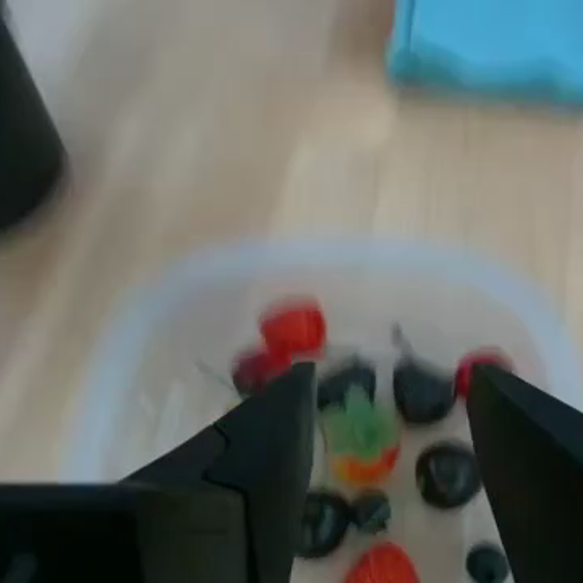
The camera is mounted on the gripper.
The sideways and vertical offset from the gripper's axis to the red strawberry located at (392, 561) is 4 millimetres to the right and 79 millimetres down.
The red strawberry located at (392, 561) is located 84 millimetres from the end effector's fingertips.
